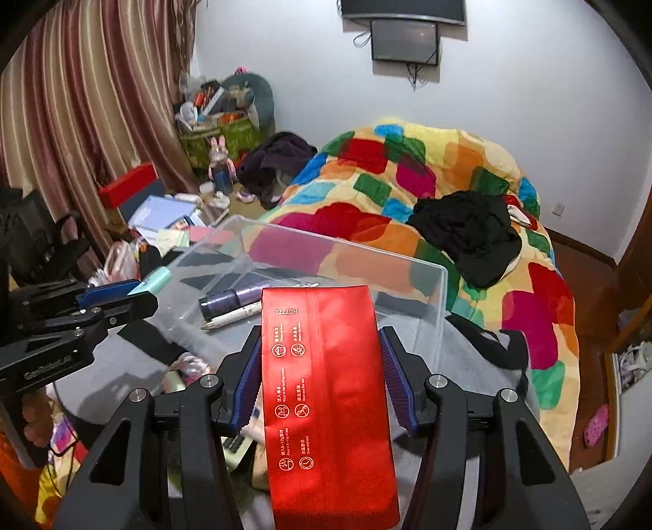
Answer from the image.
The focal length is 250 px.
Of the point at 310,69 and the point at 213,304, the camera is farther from the point at 310,69.
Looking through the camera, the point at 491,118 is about 106.7 cm away.
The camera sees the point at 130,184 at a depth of 82.3 cm.
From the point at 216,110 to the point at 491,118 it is 185.5 cm.
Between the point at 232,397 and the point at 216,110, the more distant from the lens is the point at 216,110.
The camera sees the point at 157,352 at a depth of 23.1 cm.
